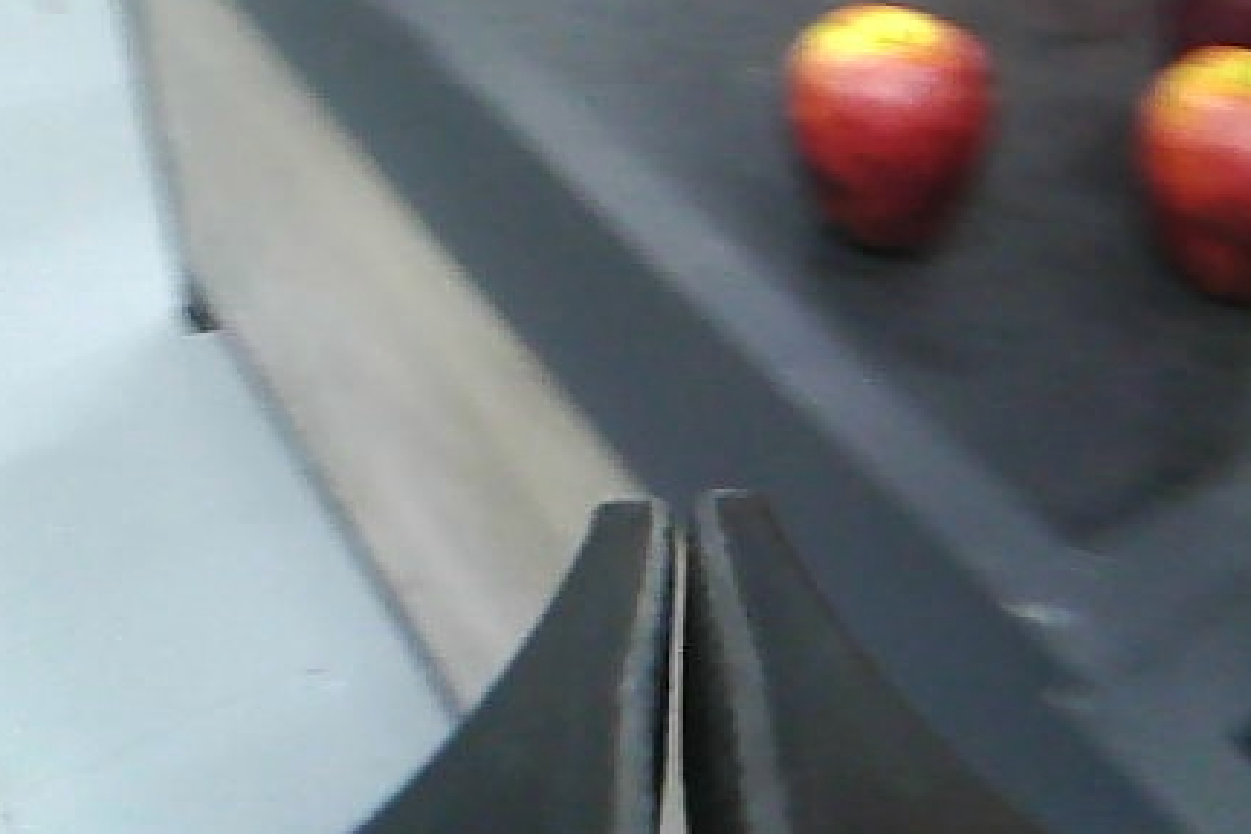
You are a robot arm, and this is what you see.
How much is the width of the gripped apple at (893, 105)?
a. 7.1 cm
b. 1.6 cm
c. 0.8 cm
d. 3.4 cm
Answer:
a
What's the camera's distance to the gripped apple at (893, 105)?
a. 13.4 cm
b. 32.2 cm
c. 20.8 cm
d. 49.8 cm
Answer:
d
